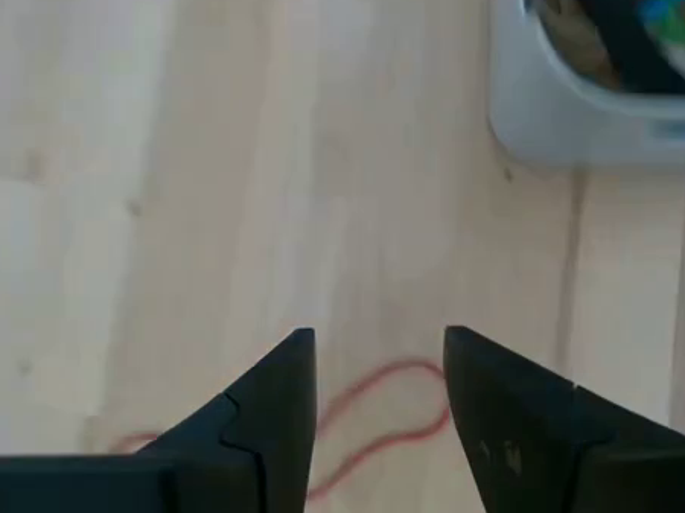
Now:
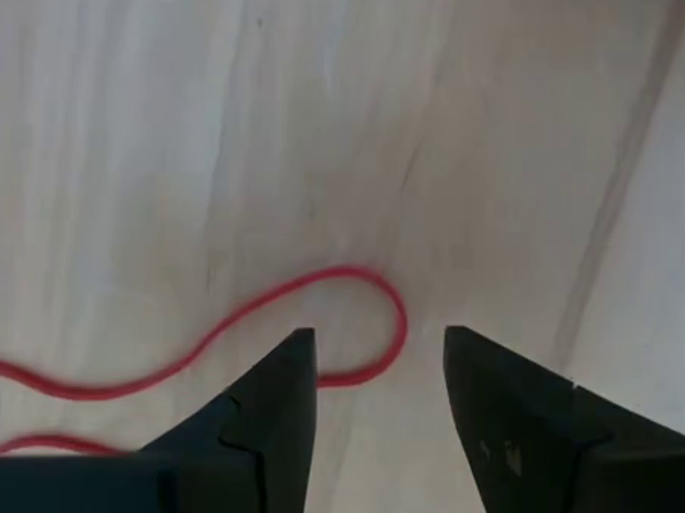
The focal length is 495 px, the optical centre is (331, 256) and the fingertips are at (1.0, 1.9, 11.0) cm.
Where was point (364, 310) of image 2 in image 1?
[426, 390]
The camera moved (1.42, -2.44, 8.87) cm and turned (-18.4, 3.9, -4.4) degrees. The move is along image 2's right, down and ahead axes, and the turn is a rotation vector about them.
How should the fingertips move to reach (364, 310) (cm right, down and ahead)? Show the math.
Same point in image 1: (426, 390)
Lens distortion: small
Corrected for the turn = (426, 390) rotated by (18.4, -3.9, 4.4) degrees = (384, 233)
Shift in y = 233 - 310 = -77 px
Pixels from centre = 233 - 256 = -23 px
Depth = (focal length × move down - pixels from centre × move ahead) / shift = (495 × (-2.44) - (-23) × 8.87) / (-77) = (-1207.8 - (-204.01)) / (-77) = -1003.79 / (-77) = 13.0 cm
Right of the camera = (x - centre x) × depth / focal length = (364 - 331) × 13.0 / 495 = 0.9 cm
Down from the camera = (y - centre y) × depth / focal length = (310 - 256) × 13.0 / 495 = 1.4 cm
From the fingertips = (right, down, depth) - fingertips = (0.9, 1.4, 13.0) - (1.0, 1.9, 11.0) = (-0.1, -0.5, 2.0) cm
Would the fingertips close on that exact spot? no
